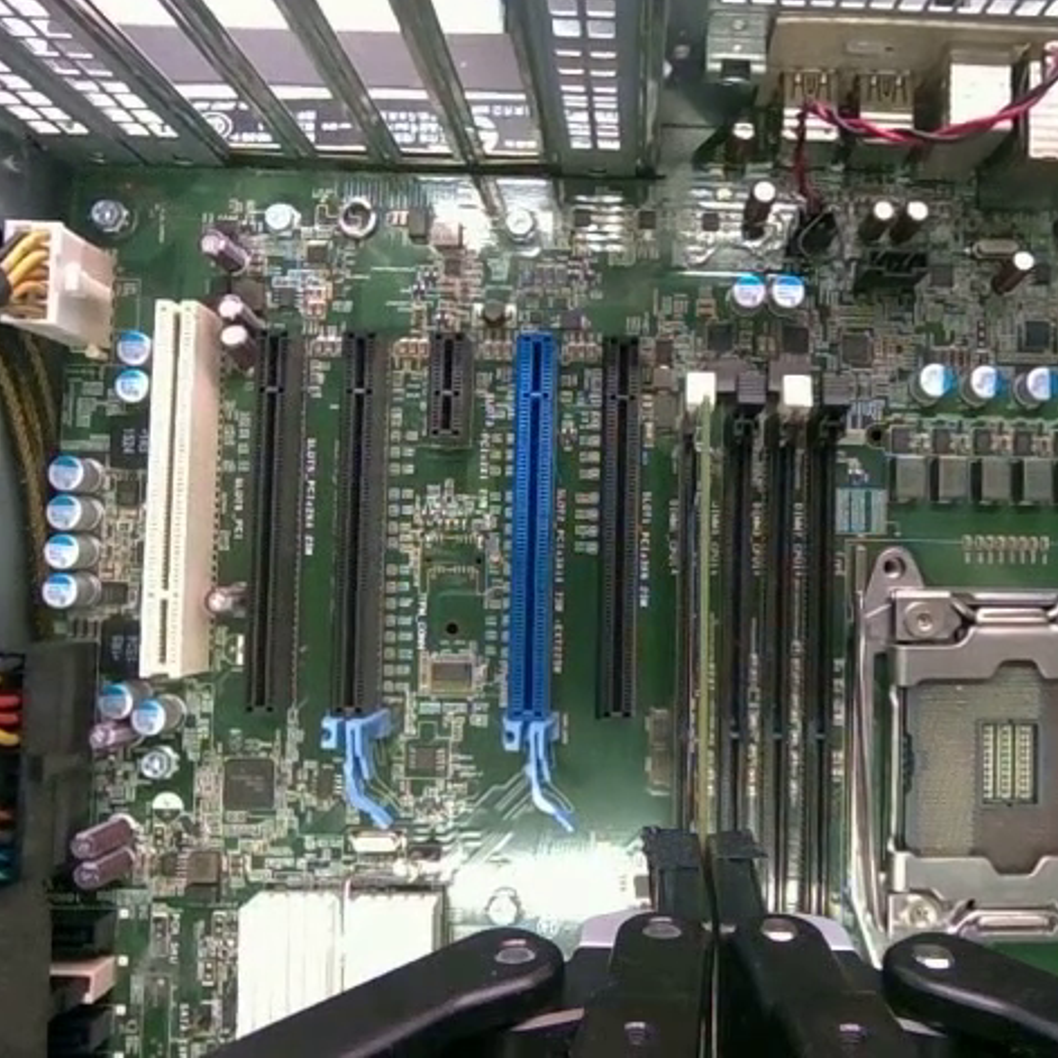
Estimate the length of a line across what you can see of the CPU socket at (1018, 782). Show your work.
Actual size: about 8.3 cm
Opposite edges: (1015, 938), (1023, 590)
Size in the image = sqrt((1023 - 1015)^2 + (938 - 590)^2) = 348 px
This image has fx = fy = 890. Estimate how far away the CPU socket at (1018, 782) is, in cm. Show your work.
Distance from the camera = focal length * actual size / size in the image = 890 * 8.3 / 348 = 21.2 cm
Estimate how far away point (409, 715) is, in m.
0.212
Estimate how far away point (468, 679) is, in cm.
21.3
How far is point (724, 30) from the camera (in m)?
0.190
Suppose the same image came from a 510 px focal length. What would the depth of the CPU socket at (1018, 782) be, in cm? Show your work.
Distance from the camera = focal length * actual size / size in the image = 510 * 8.3 / 348 = 12.2 cm
